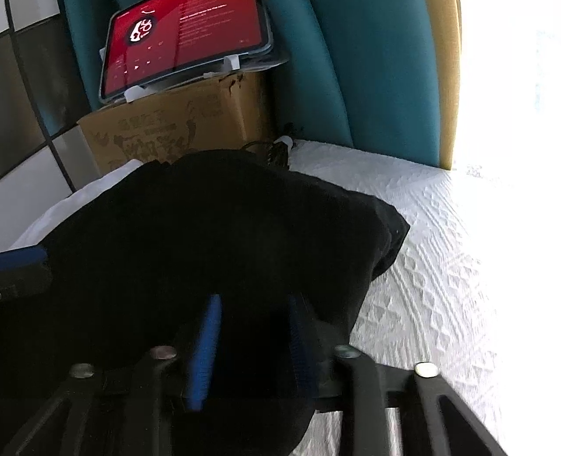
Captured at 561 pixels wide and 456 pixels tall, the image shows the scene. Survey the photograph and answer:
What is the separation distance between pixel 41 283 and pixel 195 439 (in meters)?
0.13

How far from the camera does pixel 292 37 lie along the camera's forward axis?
25.3 centimetres

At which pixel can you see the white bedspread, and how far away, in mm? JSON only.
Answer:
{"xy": [431, 260], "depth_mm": 191}

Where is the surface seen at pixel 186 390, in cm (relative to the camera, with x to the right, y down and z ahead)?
(-2.7, 4.9, 6.7)

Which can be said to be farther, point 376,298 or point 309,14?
point 309,14

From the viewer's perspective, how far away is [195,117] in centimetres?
27.7

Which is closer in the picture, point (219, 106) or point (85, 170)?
point (219, 106)

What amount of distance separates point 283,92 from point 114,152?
0.26 metres

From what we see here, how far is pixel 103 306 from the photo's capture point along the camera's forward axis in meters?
0.15

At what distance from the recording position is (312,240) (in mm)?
146

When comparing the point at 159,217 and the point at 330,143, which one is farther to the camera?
the point at 330,143

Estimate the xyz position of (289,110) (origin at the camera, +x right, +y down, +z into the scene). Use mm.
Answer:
(16, -162, 349)

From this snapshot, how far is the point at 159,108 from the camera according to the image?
0.905 feet

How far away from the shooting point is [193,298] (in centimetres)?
14.3

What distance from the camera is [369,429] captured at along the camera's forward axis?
0.05 metres

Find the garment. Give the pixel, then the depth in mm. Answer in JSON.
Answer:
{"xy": [212, 217], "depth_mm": 169}

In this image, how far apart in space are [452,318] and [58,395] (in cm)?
21.0

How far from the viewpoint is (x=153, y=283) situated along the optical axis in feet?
0.50

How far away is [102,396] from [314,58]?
1.122ft
